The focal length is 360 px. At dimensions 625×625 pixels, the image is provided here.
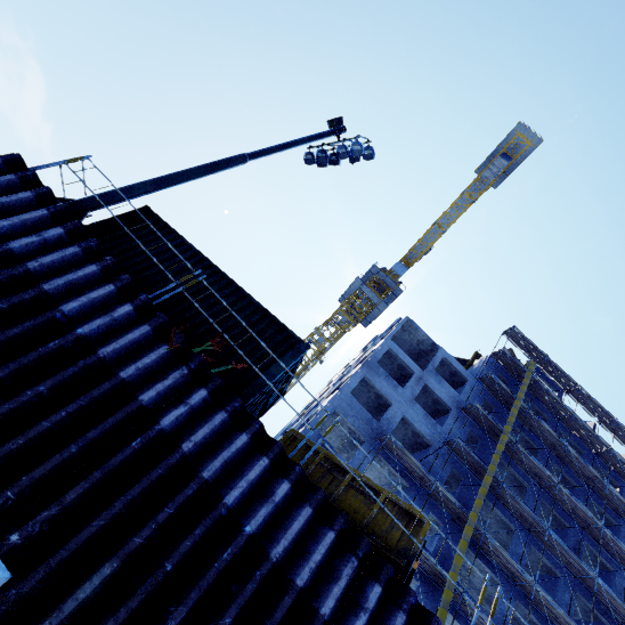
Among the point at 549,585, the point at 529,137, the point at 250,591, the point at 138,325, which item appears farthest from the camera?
the point at 529,137

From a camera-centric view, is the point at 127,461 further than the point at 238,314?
No

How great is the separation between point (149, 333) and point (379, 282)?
48825 mm

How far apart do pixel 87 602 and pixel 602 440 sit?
132 feet

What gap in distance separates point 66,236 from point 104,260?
85 cm

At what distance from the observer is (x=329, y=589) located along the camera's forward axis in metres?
5.25

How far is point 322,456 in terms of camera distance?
27.9 feet

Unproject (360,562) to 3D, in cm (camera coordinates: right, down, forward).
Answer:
(74, 388, 565)

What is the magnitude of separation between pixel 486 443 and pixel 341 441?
455 inches

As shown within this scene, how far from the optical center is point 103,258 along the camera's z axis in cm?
665

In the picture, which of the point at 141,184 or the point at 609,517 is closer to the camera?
the point at 141,184

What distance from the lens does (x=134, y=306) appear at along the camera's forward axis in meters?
6.27

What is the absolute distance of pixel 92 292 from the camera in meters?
6.09

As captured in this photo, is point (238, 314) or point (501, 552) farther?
point (501, 552)

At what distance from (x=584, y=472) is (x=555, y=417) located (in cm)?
462

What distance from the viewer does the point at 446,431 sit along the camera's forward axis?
28201mm

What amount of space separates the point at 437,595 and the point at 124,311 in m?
24.8

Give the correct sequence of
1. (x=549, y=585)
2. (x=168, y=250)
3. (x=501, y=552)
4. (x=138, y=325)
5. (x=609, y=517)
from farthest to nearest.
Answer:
(x=609, y=517)
(x=549, y=585)
(x=501, y=552)
(x=168, y=250)
(x=138, y=325)

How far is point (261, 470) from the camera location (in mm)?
5708

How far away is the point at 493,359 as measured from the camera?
3518 cm

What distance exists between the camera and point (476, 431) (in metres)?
29.5

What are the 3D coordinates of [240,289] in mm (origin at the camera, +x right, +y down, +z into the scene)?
(-1840, -578, 9095)

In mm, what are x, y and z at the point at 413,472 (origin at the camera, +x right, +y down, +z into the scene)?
(6632, 10661, 24441)
